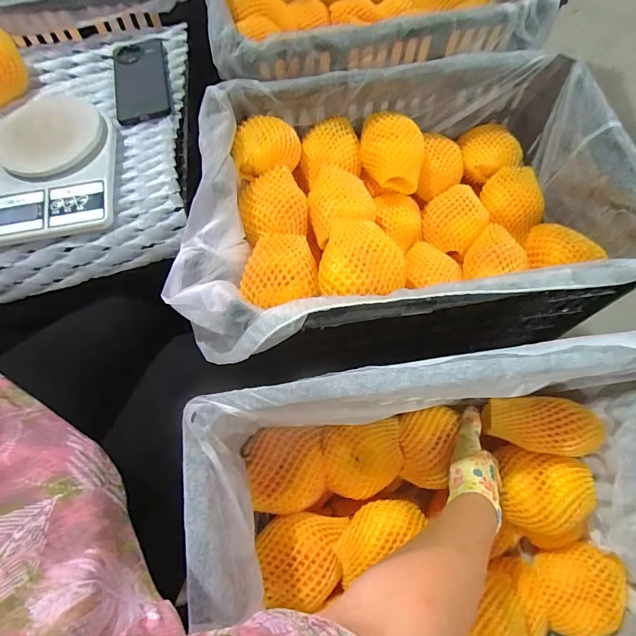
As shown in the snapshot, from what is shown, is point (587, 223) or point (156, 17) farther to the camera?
point (156, 17)

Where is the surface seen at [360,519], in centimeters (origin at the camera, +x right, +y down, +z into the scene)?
(4.9, 23.1, 44.2)

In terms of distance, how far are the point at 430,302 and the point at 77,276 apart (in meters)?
0.419

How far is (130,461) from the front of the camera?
1.288 feet

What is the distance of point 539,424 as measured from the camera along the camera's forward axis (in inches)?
17.63

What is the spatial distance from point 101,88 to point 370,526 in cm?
70.9

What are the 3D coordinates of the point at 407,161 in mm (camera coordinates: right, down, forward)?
(117, -205, 505)

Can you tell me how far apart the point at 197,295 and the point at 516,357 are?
1.015 ft

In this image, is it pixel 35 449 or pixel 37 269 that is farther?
pixel 37 269

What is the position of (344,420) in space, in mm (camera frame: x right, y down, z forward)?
(28, 110, 415)

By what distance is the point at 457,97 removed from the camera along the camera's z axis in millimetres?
550

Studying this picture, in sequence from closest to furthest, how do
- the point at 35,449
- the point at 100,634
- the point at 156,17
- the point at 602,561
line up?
the point at 100,634
the point at 35,449
the point at 602,561
the point at 156,17

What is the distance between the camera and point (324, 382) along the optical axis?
351 millimetres

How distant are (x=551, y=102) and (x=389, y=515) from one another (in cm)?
62.3

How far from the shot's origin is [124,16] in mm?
597

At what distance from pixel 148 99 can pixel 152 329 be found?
33.4 cm

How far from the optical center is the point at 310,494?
447 mm

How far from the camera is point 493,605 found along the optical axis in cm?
41.1

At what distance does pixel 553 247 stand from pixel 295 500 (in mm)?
438

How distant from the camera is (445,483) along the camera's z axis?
45.5cm

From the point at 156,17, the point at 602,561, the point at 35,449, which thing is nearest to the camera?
the point at 35,449

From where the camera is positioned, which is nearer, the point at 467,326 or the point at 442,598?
the point at 442,598

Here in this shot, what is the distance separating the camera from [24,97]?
56.2 cm
